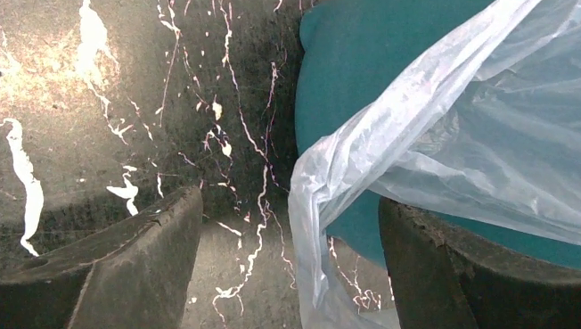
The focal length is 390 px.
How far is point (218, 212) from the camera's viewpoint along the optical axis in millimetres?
213

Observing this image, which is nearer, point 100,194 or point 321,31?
point 100,194

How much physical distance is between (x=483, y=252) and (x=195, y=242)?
99 mm

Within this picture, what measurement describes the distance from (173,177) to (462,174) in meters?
0.13

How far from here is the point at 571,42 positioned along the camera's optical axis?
0.12m

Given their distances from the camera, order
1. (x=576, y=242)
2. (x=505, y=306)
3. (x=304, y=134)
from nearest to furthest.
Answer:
(x=505, y=306)
(x=576, y=242)
(x=304, y=134)

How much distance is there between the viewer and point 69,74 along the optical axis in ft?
0.53

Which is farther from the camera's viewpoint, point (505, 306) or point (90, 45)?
point (90, 45)

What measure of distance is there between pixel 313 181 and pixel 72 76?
0.11 m

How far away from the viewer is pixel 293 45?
0.780ft

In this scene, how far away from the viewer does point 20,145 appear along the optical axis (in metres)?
0.15

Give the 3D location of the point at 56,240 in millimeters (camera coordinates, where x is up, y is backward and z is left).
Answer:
(-32, -164, 99)

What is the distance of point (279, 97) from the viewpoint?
23.4 cm

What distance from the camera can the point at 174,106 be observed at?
192 mm

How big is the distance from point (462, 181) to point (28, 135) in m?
0.17

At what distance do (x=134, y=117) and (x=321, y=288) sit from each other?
0.378ft

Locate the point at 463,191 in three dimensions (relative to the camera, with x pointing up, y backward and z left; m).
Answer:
(-0.010, -0.139, -0.063)

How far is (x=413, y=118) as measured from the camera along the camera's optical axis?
0.395 ft

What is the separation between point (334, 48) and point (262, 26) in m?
0.06

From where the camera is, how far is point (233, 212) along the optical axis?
0.22m

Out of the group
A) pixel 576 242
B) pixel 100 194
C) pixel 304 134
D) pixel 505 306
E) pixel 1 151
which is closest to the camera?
pixel 505 306

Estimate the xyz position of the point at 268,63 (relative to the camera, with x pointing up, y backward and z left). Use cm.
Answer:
(6.0, -22.7, 1.3)

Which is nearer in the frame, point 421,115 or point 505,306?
point 505,306
